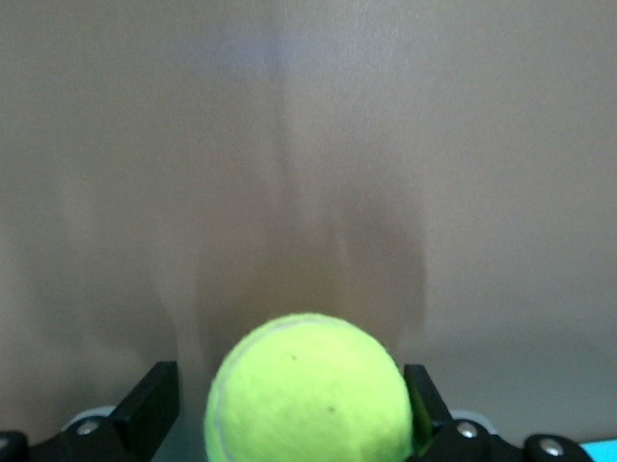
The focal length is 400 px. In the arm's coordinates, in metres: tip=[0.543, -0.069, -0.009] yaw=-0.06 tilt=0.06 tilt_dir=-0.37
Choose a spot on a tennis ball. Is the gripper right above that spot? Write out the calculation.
Tennis ball: at (310, 393)
Going straight down, the gripper lands at: (294, 374)
Gap right in the image ≈ 0.005 m
Gap up in the image ≈ 0.011 m (measured parallel to the ground, though from here the point appears below the landing spot)
Image right, in the arm's axes = (cos(yaw), sin(yaw)) = (cos(-0.06), sin(-0.06)) = (0.998, -0.060)
Image up, in the arm's axes = (-sin(yaw), cos(yaw)) = (0.060, 0.998)
Move = gap right × image right + gap up × image up = 0.005 × (0.998, -0.060) + 0.011 × (0.060, 0.998) = (0.006, 0.011) m
Goal = tip + move = (0.543, -0.069) + (0.006, 0.011) = (0.549, -0.058) m
Distance to move = √(0.006² + 0.011²) = 0.013 m
Lined up (within 0.02 m)? 0.013 < 0.02, so yes
